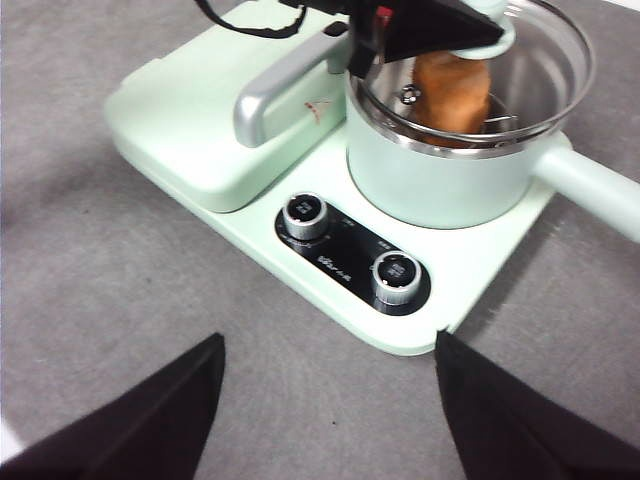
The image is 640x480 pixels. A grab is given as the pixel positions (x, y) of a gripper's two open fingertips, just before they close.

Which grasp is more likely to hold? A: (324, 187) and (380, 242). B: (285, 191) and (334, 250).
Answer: B

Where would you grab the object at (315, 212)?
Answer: [[282, 201], [332, 242]]

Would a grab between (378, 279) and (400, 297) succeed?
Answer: No

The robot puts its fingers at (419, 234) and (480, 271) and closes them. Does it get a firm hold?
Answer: No

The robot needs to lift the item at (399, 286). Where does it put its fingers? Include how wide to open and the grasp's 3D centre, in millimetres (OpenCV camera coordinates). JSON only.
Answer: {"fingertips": [[357, 273], [434, 290]], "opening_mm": 56, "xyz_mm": [48, 31, 320]}

